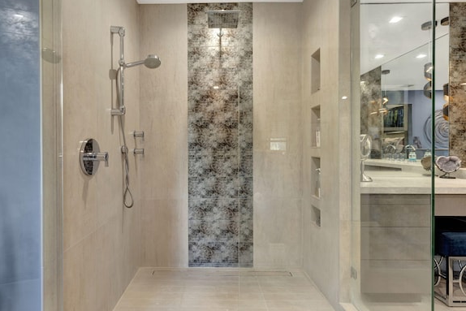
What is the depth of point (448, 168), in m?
2.375
